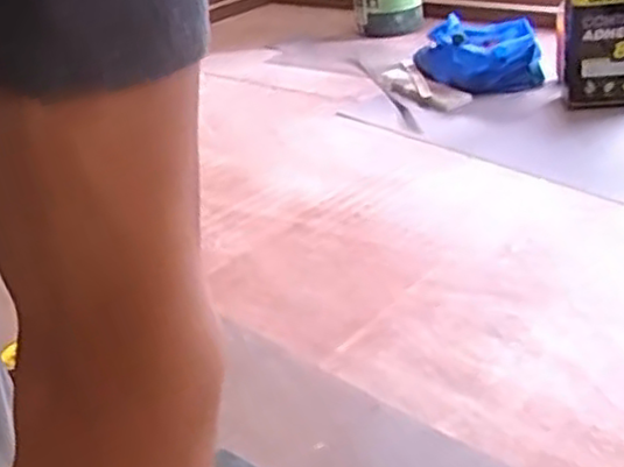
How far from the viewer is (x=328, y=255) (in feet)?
3.461

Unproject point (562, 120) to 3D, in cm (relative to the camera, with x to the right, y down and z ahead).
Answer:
(42.5, -19.2, 138.2)

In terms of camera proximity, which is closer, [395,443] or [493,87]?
[395,443]

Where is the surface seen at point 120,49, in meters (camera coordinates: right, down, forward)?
(-0.049, -0.047, 0.208)

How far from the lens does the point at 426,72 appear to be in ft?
5.240

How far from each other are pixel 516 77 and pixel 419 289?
70.4 cm

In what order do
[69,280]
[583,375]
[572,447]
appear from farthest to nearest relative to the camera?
[583,375]
[572,447]
[69,280]

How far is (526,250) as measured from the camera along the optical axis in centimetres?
101.3

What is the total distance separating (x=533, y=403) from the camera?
743 mm

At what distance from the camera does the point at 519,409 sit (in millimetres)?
741

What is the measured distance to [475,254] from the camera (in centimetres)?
102.8

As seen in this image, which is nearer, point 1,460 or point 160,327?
point 160,327

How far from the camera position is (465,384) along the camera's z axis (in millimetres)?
785

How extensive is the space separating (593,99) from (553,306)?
60.1 cm

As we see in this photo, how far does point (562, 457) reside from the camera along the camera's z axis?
2.277ft

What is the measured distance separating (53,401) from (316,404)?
0.556 meters

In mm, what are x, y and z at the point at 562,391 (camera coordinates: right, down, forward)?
(236, 149, 774)

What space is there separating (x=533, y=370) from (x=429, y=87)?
0.843 metres

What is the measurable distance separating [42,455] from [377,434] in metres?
0.519

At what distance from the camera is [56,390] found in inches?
9.83

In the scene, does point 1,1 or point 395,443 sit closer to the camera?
point 1,1

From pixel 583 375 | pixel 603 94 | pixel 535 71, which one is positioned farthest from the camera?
pixel 535 71

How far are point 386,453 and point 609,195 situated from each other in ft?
1.945
